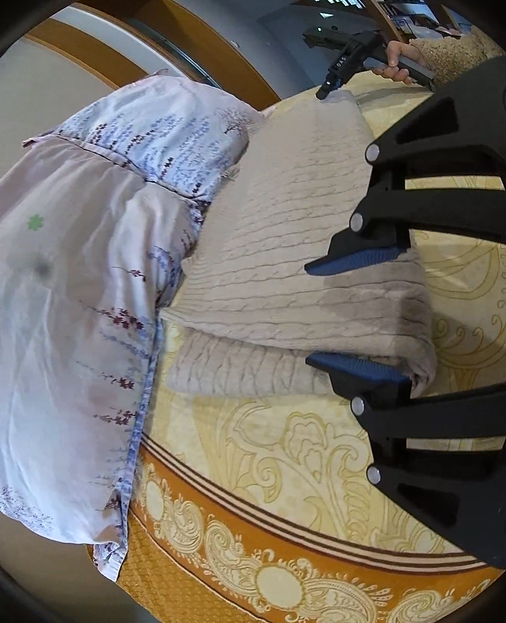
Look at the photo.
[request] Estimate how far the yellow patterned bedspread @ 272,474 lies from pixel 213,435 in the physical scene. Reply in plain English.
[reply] Pixel 213,435 and the yellow patterned bedspread @ 272,474 sit about 6.0 cm from each other.
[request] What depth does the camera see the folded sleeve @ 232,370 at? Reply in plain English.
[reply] Looking through the camera, the folded sleeve @ 232,370 is about 15.6 cm away.
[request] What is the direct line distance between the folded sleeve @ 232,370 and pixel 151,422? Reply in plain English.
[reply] Straight-line distance, the folded sleeve @ 232,370 to pixel 151,422: 14.1 cm.
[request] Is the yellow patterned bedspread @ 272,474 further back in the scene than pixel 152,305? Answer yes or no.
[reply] no
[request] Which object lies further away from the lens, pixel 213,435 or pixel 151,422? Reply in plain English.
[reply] Given pixel 213,435 and pixel 151,422, the farther one from the lens is pixel 151,422.
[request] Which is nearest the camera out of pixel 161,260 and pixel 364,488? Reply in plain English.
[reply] Checking pixel 161,260 against pixel 364,488, the one with less depth is pixel 364,488.
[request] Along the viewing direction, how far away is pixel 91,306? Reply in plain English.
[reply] In this image, the depth of pixel 91,306 is roughly 20.0 cm.
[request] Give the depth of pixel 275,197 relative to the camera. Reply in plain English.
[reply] From where the picture was taken, pixel 275,197 is about 21.3 cm away.
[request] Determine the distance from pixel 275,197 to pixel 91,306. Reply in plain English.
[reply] The Euclidean distance from pixel 275,197 to pixel 91,306 measures 21.3 cm.
